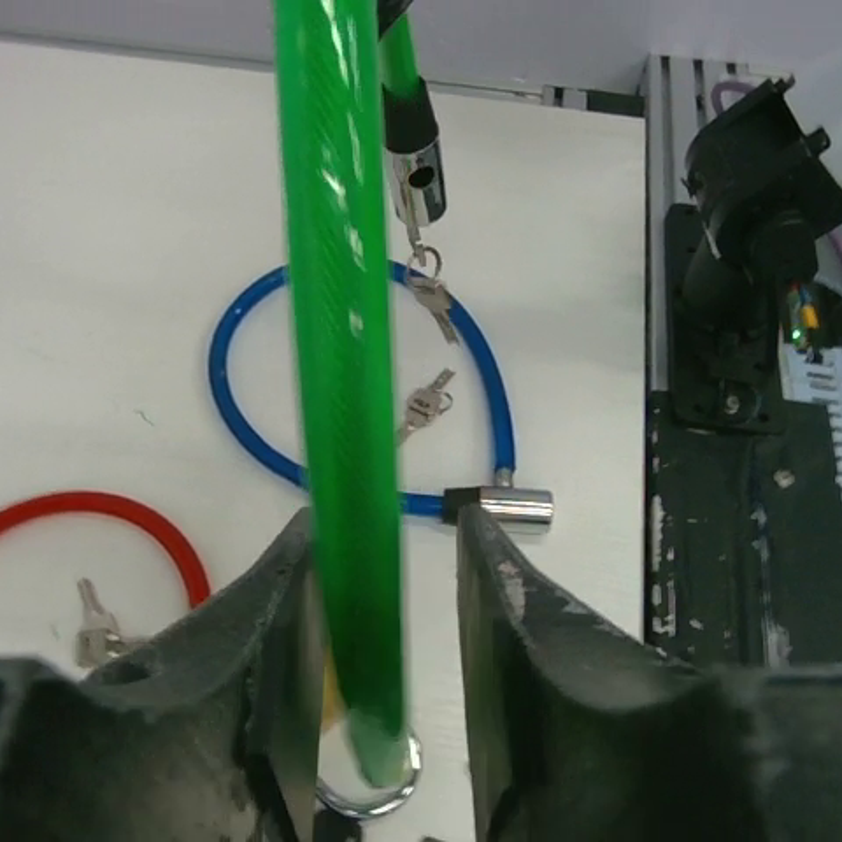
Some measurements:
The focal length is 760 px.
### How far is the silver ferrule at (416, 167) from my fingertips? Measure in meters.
about 0.171 meters

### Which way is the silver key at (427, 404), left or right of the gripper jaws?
right

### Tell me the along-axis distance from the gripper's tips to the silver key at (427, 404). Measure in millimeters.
about 231 millimeters

